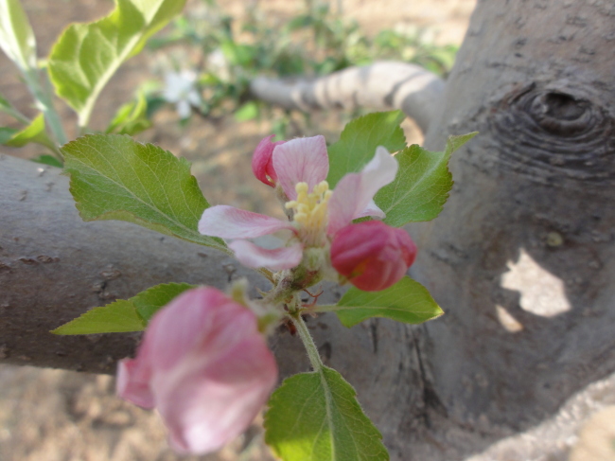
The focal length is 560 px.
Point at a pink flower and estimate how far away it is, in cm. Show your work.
Pixel: (303, 203)
Edge pixels: (202, 233), (394, 159)
Size in the image = √((394 − 202)² + (233 − 159)²) = 206 px
Physical size ≈ 3.6 cm
Depth = focal length × physical size / size in the image = 560 × 3.6 / 206 = 9.8 cm
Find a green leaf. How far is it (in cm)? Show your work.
Pixel: (135, 186)
Edge pixels: (61, 150), (226, 250)
Size in the image = √((226 − 61)² + (250 − 150)²) = 193 px
Physical size ≈ 3.7 cm
Depth = focal length × physical size / size in the image = 560 × 3.7 / 193 = 10.7 cm
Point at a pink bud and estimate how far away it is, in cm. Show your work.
Pixel: (201, 370)
Edge pixels: (189, 452), (212, 289)
Size in the image = √((212 − 189)² + (452 − 289)²) = 165 px
Physical size ≈ 2.1 cm
Depth = focal length × physical size / size in the image = 560 × 2.1 / 165 = 7.1 cm
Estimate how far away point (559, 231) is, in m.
0.138
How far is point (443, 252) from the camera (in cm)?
15.5
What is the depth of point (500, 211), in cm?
14.0
